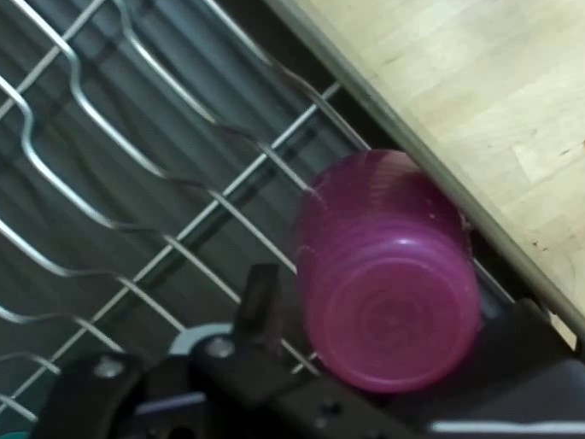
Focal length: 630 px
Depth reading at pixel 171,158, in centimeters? 28.6
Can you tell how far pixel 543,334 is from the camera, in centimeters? 24.3
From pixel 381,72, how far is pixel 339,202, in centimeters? 10.6
